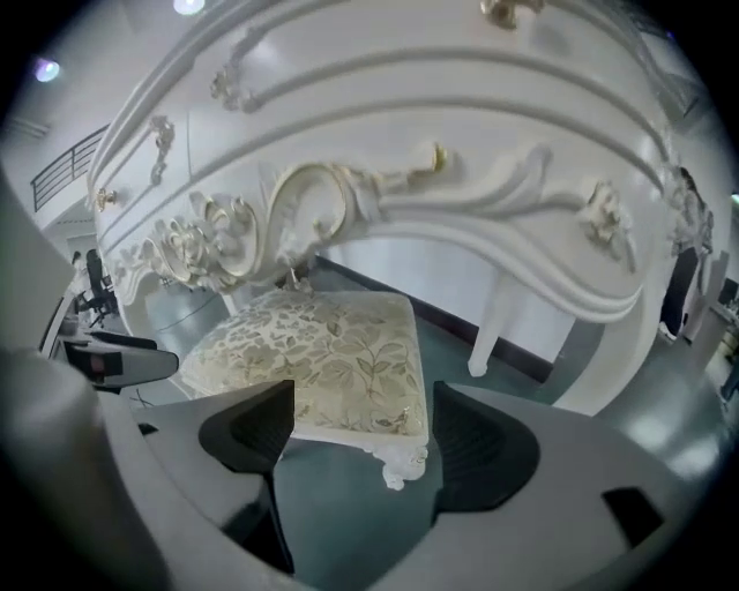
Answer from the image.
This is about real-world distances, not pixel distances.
(1) What's the spatial distance between pixel (405, 224) and pixel (280, 154)?
Solution: 74 millimetres
(2) What's the spatial distance between pixel (280, 223) and pixel (379, 281)?
Solution: 1192 millimetres
(3) What's the spatial distance between pixel (380, 195) and pixel (442, 366)?
Solution: 766 millimetres
(4) Identify the one closer to the camera: pixel (476, 169) or pixel (442, 366).
Solution: pixel (476, 169)
